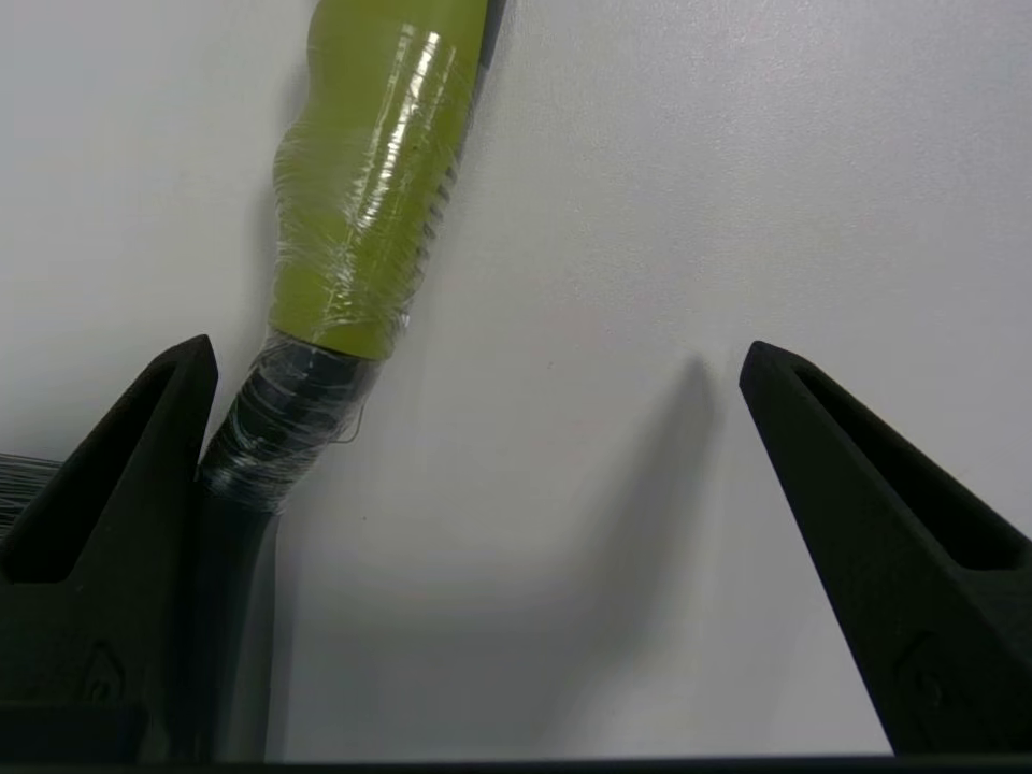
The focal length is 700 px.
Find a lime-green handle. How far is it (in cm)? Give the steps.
Location: (371, 141)
Edges: (282, 142), (449, 185)
Apparent size = sqrt((449 - 282)**2 + (185 - 142)**2) = 172 px
Physical size ~ 2.7 cm
Depth = focal length * physical size / apparent size = 700 * 2.7 / 172 = 11.0 cm
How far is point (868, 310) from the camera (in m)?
0.137
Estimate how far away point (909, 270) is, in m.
0.135
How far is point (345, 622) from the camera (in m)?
0.158
